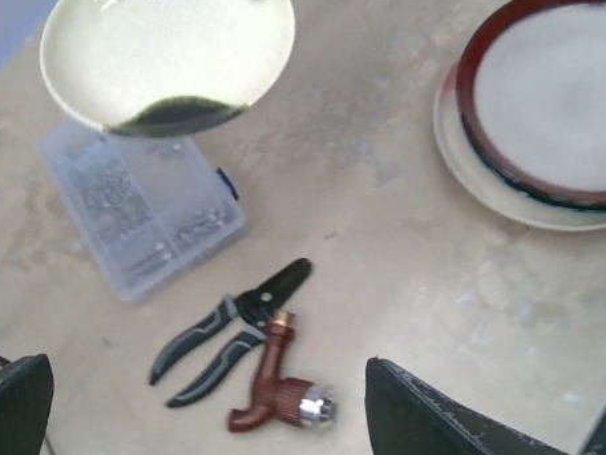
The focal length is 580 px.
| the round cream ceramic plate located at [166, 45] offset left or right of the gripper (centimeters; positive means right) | -3.5 |
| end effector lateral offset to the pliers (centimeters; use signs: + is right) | +2.7 |
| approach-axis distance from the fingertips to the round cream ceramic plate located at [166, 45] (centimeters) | 26.0 |
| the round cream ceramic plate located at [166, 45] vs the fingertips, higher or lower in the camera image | higher |
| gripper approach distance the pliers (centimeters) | 24.0 |
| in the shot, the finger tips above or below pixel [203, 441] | above |
